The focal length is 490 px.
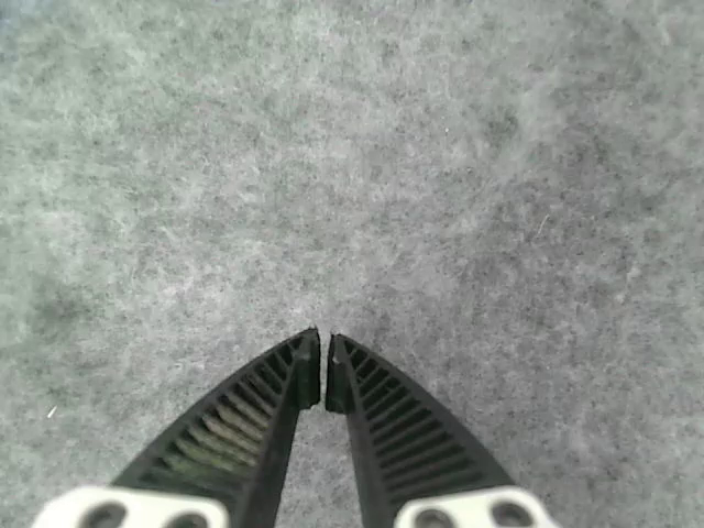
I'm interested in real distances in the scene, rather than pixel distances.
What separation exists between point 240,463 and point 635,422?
11.1 cm

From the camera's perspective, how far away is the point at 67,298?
140 mm

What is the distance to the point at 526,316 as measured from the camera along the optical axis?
14.1 cm

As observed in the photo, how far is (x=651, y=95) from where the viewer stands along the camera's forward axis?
0.149 meters

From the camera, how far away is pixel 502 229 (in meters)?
0.144

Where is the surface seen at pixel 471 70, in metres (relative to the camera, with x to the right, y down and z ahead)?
(0.033, -0.058, 0.149)

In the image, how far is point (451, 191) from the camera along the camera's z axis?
0.476 ft

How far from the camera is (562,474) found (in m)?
0.137

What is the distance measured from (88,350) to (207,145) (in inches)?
2.63

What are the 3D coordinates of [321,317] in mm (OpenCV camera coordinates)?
(-12, 15, 141)

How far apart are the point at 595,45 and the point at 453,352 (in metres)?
0.102

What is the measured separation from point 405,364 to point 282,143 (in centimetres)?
7.3

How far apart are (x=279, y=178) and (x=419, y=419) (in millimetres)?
80

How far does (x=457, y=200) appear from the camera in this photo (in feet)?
0.475

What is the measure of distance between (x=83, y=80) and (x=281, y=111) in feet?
0.194

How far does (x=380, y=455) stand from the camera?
0.090m

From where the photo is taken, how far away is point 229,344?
14.0cm

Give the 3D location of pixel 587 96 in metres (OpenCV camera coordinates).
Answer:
(0.067, -0.050, 0.148)
